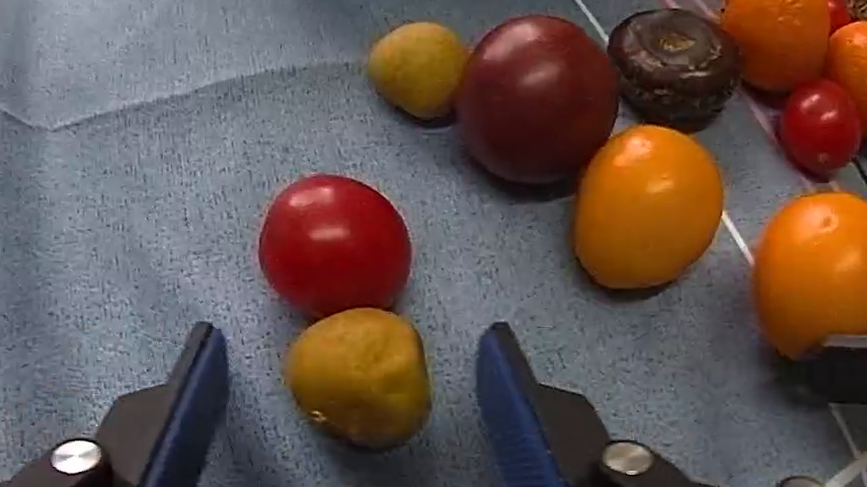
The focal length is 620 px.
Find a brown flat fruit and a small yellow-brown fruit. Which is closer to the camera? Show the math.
Brown flat fruit: pixel (674, 66), depth ≈ 15.8 cm
Small yellow-brown fruit: pixel (356, 379), depth ≈ 10.5 cm
Depths: 10.5 < 15.8
Closer to the camera: small yellow-brown fruit
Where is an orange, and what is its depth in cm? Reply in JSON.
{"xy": [821, 274], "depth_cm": 9.9}
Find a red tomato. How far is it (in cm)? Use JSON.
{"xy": [333, 244], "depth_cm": 12.2}
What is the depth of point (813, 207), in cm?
10.8
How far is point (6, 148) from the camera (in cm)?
15.6
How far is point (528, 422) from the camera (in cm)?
8.7
